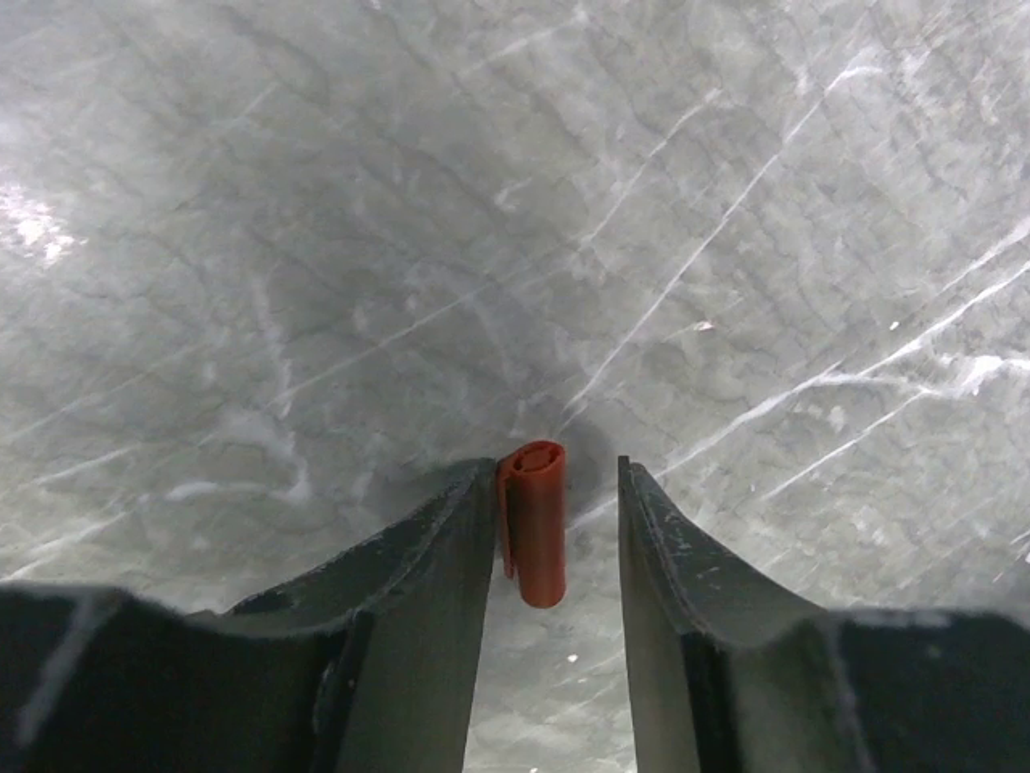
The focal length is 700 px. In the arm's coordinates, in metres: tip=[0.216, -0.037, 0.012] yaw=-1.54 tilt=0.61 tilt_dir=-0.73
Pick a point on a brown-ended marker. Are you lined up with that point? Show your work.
Brown-ended marker: at (535, 466)
Spot straight below the gripper: (551, 469)
Offset right in the image ≈ -0.003 m
Offset up in the image ≈ 0.000 m
Image right, in the arm's axes = (cos(yaw), sin(yaw)) = (cos(-1.54), sin(-1.54)) = (0.031, -1.000)
Image up, in the arm's axes = (-sin(yaw), cos(yaw)) = (1.000, 0.031)
Move = offset right * image right + offset up * image up = -0.003 * (0.031, -1.000) + 0.000 * (1.000, 0.031) = (0.000, 0.003) m
New position = tip + move = (0.216, -0.037) + (0.000, 0.003) = (0.216, -0.034) m
Distance to move = sqrt(0.000^2 + 0.003^2) = 0.003 m
Lined up (within 0.02 m)? 0.003 < 0.02, so yes
